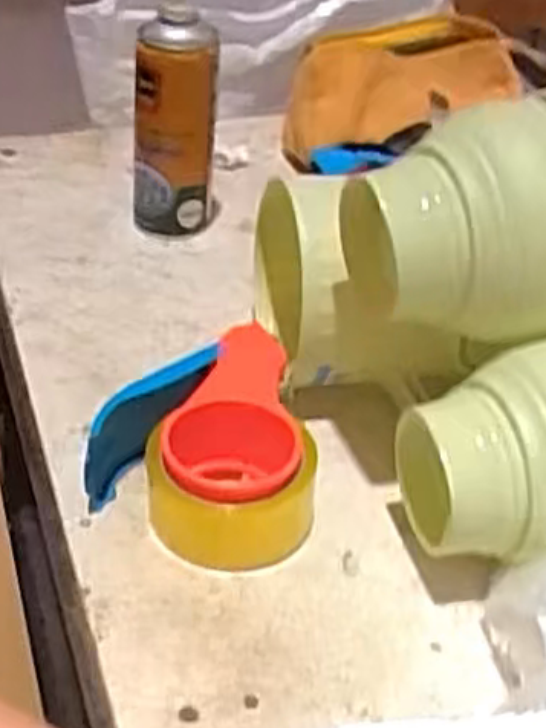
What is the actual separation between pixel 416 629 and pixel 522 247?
0.680ft

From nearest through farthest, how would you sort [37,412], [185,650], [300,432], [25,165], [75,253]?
[185,650] → [300,432] → [37,412] → [75,253] → [25,165]

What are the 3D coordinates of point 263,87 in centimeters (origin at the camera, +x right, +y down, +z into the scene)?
(-1.1, -27.2, 107.3)

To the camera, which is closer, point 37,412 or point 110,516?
point 110,516

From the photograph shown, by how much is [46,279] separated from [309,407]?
0.253m

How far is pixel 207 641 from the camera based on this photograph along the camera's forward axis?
0.545 metres

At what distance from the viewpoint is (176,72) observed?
0.792m

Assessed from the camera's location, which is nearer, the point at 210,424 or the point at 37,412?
the point at 210,424

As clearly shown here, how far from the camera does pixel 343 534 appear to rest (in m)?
0.617

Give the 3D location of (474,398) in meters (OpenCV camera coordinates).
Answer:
(0.105, 0.019, 0.573)

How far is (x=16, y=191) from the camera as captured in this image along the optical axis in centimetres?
95.6

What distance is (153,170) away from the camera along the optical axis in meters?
0.854

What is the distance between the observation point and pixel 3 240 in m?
0.851

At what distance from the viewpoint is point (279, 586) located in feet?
1.921

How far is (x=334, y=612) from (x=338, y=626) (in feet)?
0.033

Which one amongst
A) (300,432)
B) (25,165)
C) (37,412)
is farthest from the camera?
(25,165)

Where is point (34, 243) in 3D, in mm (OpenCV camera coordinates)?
(-194, -98, 855)

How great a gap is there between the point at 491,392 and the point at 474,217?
9.1cm

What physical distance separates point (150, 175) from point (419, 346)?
0.315 meters

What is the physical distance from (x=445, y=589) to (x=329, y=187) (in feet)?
0.834

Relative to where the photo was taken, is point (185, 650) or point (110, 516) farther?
point (110, 516)

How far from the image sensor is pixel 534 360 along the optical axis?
1.880 ft

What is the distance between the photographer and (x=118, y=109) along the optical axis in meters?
1.068
